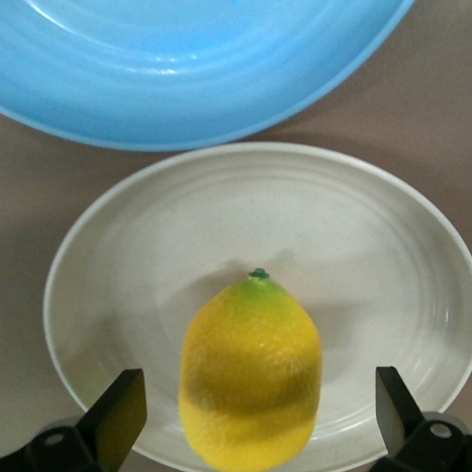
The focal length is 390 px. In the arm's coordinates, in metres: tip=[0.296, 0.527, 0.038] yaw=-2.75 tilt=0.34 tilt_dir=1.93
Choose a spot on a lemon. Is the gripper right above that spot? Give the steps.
Lemon: pixel (253, 376)
Spot straight below the gripper: (261, 373)
Error right in the image ≈ -0.002 m
Error up in the image ≈ 0.013 m
Image right, in the arm's axes = (cos(yaw), sin(yaw)) = (cos(-2.75), sin(-2.75)) = (-0.924, -0.382)
Image up, in the arm's axes = (-sin(yaw), cos(yaw)) = (0.382, -0.924)
Move = error right · image right + error up · image up = -0.002 · (-0.924, -0.382) + 0.013 · (0.382, -0.924) = (0.007, -0.011) m
Target = tip + move = (0.296, 0.527) + (0.007, -0.011) = (0.303, 0.516) m
Distance to move = √(0.007² + (-0.011)²) = 0.013 m
Lined up (within 0.02 m)? 0.013 < 0.02, so yes
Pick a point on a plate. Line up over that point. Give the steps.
Plate: pixel (376, 240)
Spot straight below the gripper: (261, 373)
Error right in the image ≈ 0.048 m
Error up in the image ≈ 0.048 m
Image right, in the arm's axes = (cos(yaw), sin(yaw)) = (cos(-2.75), sin(-2.75)) = (-0.924, -0.382)
Image up, in the arm's axes = (-sin(yaw), cos(yaw)) = (0.382, -0.924)
Move = error right · image right + error up · image up = 0.048 · (-0.924, -0.382) + 0.048 · (0.382, -0.924) = (-0.026, -0.063) m
Target = tip + move = (0.296, 0.527) + (-0.026, -0.063) = (0.270, 0.464) m
Distance to move = √((-0.026)² + (-0.063)²) = 0.068 m
Already lined up (within 0.02 m)? 0.068 ≥ 0.02, so no
